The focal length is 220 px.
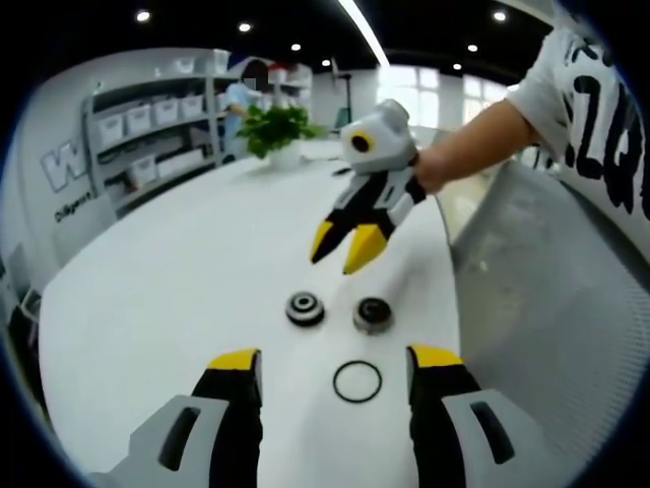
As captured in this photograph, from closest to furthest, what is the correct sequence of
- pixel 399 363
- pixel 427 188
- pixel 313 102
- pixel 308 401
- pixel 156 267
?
1. pixel 308 401
2. pixel 399 363
3. pixel 427 188
4. pixel 156 267
5. pixel 313 102

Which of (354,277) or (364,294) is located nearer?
(364,294)

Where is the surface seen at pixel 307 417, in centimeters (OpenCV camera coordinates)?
(-1.9, 14.0, 14.0)

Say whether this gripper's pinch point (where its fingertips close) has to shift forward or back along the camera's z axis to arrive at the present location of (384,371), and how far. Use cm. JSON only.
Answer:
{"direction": "forward", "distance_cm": 5.9}

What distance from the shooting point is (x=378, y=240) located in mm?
189

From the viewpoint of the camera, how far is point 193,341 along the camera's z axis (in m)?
0.20

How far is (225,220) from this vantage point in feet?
1.54

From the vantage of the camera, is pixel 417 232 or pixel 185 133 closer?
pixel 417 232

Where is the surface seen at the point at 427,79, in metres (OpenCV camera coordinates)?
(2.075, -3.620, 3.177)

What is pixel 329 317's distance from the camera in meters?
0.23

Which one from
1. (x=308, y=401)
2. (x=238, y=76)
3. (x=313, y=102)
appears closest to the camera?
(x=308, y=401)

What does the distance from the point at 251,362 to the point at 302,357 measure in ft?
0.39

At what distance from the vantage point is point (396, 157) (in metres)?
0.20

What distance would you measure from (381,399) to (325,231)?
17.6 cm

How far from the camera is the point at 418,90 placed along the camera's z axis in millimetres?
3382

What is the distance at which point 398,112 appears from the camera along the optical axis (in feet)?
0.61

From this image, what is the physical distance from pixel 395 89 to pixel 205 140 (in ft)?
12.69

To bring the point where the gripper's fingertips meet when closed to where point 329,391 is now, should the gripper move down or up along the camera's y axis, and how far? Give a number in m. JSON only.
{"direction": "down", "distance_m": 0.066}

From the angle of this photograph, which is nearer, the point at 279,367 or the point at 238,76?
the point at 279,367

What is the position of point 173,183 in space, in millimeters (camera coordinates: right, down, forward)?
(-1896, -804, 2023)

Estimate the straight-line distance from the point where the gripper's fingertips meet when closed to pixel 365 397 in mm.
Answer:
84

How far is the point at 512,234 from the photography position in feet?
0.71

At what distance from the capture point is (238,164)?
3.821 ft

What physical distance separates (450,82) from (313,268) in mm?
5175

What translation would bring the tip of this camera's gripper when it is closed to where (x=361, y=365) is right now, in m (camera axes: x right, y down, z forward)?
(0.026, 0.051, 0.067)

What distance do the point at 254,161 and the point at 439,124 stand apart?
4246 millimetres

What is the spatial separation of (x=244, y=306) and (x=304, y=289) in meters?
0.08
